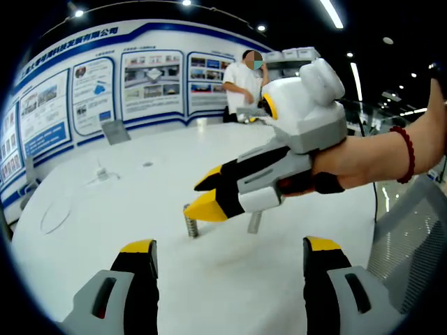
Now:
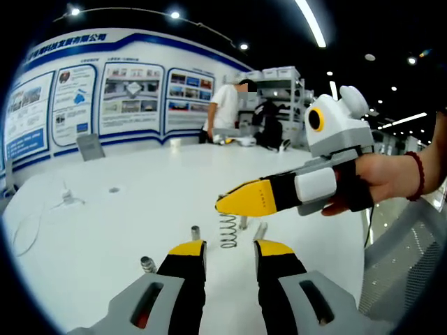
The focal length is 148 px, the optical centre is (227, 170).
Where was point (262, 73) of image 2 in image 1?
[283, 54]
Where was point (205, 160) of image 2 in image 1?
[231, 136]
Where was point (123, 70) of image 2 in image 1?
[142, 58]
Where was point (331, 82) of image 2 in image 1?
[352, 64]
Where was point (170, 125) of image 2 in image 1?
[194, 106]
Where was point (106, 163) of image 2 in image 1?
[135, 144]
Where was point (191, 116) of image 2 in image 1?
[214, 97]
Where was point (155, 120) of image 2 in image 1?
[178, 102]
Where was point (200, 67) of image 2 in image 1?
[219, 49]
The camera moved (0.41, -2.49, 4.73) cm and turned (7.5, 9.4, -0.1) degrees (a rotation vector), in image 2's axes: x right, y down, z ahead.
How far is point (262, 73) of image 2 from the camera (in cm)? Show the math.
In image 1: (283, 54)
Lens distortion: too large to triangulate
Depth by eye ~ 216.6 cm
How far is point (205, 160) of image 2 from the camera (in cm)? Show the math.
In image 1: (231, 136)
Lens distortion: small
Corrected for the turn = (231, 136) rotated by (-7.5, -9.4, 0.1) degrees = (207, 156)
Shift in y = 156 - 160 = -4 px, too small to triangulate
Depth by eye ~ 76.2 cm
